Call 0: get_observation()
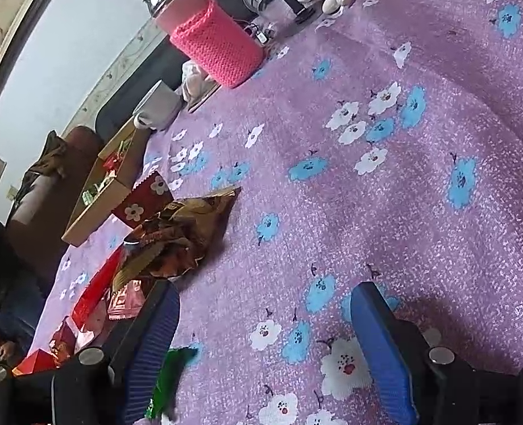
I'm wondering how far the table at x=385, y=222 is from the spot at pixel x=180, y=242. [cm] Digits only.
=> 14.6
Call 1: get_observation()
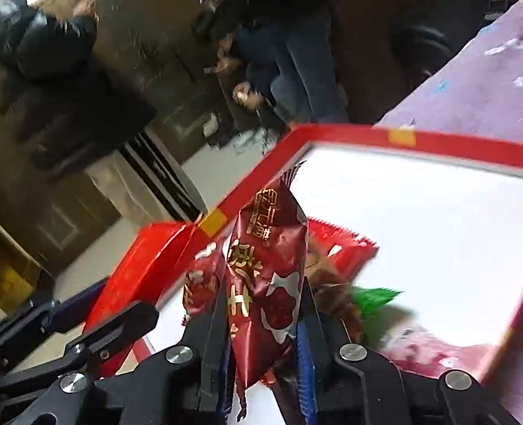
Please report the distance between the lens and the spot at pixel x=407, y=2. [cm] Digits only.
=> 116.2
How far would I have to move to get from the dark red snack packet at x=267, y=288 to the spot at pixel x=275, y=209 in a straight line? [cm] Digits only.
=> 2.5
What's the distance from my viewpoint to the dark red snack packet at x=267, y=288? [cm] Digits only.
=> 9.0
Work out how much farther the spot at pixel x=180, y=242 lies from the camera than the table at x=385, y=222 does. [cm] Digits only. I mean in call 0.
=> 8.9
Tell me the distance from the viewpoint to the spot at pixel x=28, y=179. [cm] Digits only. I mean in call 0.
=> 149.3
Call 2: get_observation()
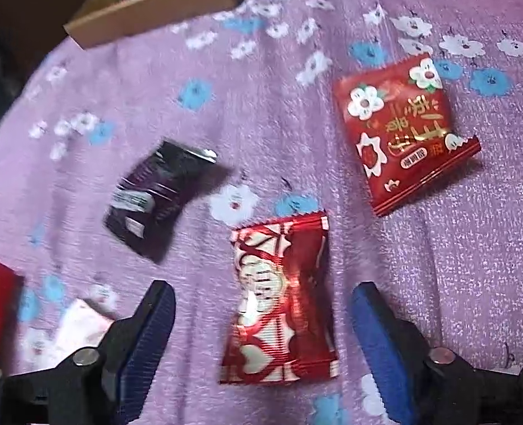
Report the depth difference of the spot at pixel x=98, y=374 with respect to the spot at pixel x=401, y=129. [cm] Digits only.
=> -6.8
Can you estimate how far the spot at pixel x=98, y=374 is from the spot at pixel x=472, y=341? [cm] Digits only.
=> 12.3
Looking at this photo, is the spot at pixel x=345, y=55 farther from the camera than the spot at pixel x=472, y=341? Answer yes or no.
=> yes
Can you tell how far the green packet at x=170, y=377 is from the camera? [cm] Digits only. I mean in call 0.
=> 19.8
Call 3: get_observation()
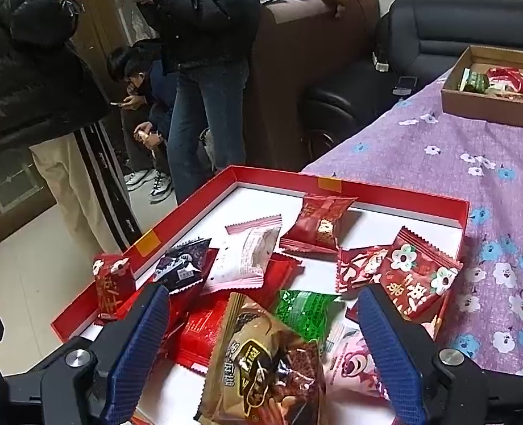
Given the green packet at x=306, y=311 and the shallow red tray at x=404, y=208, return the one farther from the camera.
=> shallow red tray
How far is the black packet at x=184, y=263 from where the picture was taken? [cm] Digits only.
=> 24.3
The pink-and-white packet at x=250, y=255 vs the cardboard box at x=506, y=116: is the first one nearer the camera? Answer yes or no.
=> yes
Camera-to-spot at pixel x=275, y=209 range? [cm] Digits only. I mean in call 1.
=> 10.4
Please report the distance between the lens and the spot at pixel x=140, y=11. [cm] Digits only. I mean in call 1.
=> 245.6
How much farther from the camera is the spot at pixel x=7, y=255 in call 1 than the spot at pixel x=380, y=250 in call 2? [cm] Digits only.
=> 236.2
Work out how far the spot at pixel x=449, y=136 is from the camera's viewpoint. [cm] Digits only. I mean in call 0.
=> 14.2
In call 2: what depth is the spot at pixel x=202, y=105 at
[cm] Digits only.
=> 21.2
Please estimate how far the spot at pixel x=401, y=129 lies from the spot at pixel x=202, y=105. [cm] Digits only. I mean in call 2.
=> 12.6
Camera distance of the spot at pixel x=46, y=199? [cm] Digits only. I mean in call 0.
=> 145.5
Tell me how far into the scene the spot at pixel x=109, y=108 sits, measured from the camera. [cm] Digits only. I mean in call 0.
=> 169.5
